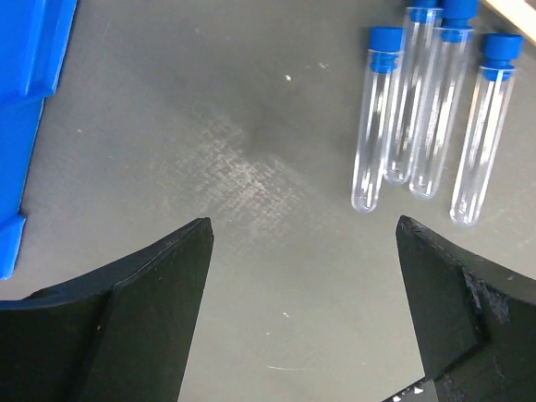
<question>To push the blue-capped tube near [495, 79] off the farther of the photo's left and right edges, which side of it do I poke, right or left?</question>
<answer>right</answer>
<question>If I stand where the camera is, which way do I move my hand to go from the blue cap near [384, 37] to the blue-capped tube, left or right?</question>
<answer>right</answer>
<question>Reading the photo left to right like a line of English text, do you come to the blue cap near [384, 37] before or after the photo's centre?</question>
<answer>after</answer>
